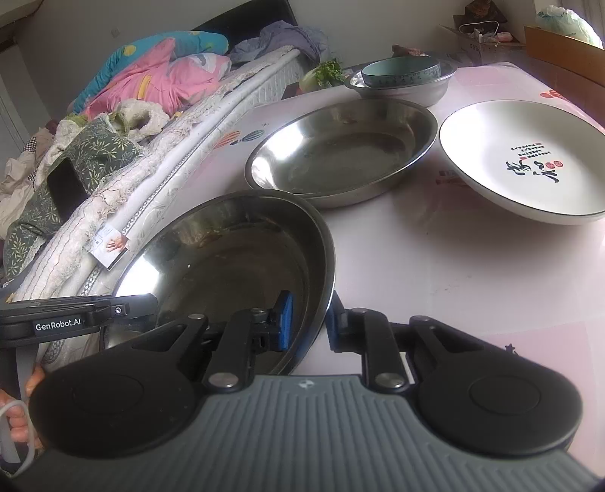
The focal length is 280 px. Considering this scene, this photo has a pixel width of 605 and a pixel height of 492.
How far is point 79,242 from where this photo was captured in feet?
1.050

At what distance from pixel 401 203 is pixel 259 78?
90.6 cm

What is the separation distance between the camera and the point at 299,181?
29.1 centimetres

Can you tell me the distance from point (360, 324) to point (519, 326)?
10.5 centimetres

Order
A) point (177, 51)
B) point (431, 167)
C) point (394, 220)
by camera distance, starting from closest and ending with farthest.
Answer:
1. point (394, 220)
2. point (431, 167)
3. point (177, 51)

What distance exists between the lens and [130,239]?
430 mm

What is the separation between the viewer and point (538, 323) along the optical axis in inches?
4.40

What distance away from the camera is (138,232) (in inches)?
17.82

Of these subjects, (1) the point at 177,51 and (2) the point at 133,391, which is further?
(1) the point at 177,51

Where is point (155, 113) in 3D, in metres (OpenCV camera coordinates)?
(-0.394, -0.308, 0.617)

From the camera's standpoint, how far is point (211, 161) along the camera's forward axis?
0.440 metres

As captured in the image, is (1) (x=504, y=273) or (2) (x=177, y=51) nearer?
(1) (x=504, y=273)

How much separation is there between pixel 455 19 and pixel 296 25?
107.8cm

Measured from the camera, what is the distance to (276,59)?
1100 mm

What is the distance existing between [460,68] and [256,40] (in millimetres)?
1477

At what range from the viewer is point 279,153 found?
0.324 metres

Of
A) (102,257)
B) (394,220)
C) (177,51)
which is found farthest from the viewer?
(177,51)

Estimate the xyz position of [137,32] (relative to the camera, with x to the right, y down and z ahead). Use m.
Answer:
(-1.438, -1.691, 1.628)

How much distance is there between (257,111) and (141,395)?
2.025ft

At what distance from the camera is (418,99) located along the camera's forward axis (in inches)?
12.48

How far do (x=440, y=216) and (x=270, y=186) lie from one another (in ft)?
0.532

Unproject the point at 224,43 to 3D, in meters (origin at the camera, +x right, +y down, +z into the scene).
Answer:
(-0.417, -0.963, 1.176)

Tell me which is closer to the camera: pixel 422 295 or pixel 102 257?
pixel 422 295
